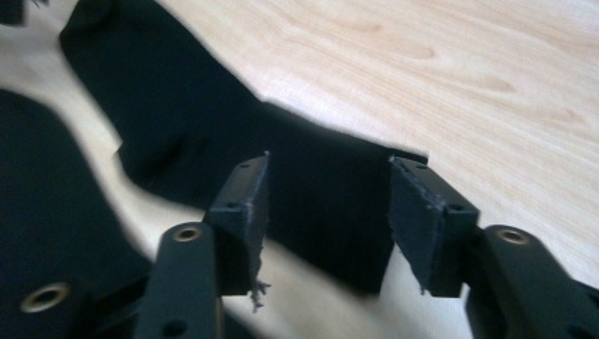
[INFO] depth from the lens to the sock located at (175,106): 192 mm
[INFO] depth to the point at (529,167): 160 mm
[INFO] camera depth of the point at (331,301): 135 mm
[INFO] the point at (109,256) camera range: 139 mm
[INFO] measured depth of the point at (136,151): 176 mm
